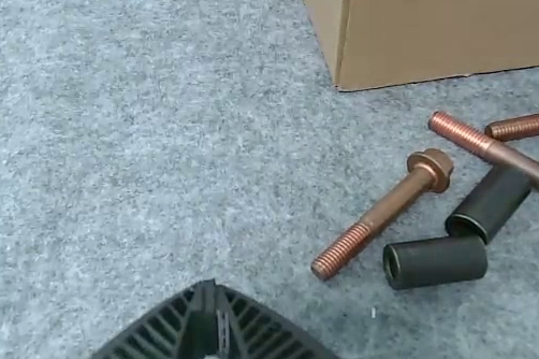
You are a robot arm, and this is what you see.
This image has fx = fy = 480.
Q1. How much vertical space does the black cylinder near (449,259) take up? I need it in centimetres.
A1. Approx. 1.7 cm.

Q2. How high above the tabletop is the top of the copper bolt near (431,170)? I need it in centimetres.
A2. Approx. 1.6 cm.

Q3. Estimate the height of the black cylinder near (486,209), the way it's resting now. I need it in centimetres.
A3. Approx. 1.7 cm.

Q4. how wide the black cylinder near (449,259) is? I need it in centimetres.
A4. Approx. 1.7 cm.

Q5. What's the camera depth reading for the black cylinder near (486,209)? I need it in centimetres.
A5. Approx. 18.9 cm.

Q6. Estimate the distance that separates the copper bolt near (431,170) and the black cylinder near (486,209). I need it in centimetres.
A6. Approx. 2.7 cm.

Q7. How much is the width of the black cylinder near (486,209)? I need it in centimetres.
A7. Approx. 1.7 cm.

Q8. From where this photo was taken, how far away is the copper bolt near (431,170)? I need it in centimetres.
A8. Approx. 20.2 cm.

